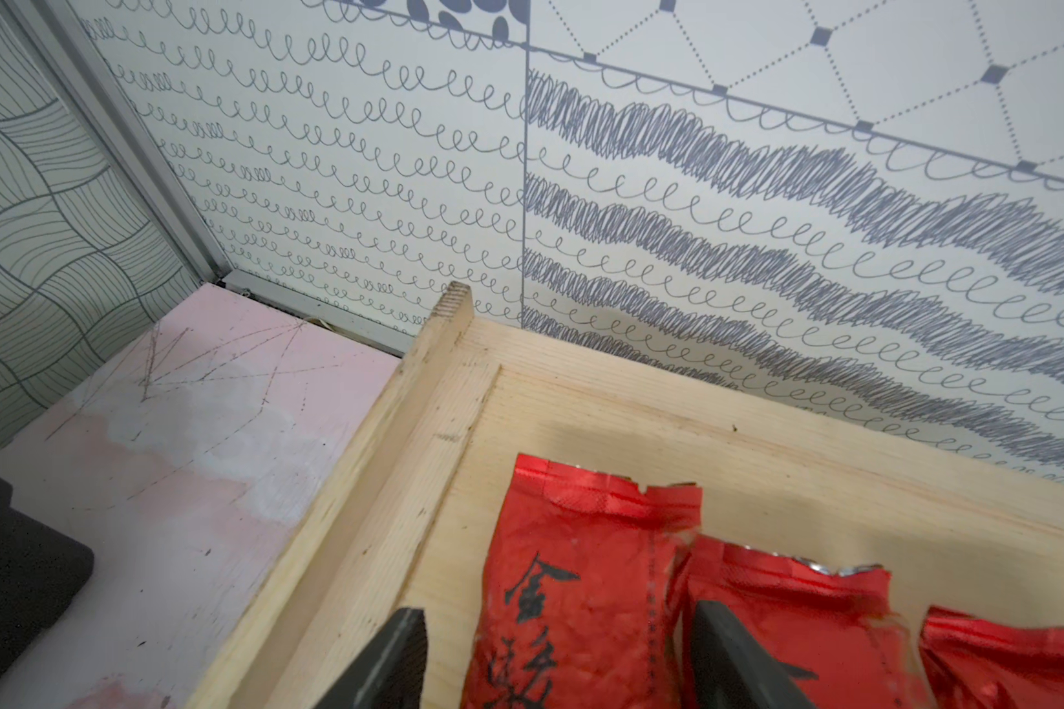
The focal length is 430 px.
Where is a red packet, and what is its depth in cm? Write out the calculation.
Location: (571, 696)
Edges: (481, 614), (671, 645)
Size in pixels = sqrt((671 - 481)^2 + (645 - 614)^2) = 193 px
Real size: about 4.1 cm
Distance from the camera = focal length * real size / size in pixels = 430 * 4.1 / 193 = 9.1 cm
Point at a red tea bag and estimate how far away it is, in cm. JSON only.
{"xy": [821, 620], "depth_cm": 10.5}
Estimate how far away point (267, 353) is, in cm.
42.4
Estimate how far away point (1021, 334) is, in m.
0.239
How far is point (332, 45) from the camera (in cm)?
27.4
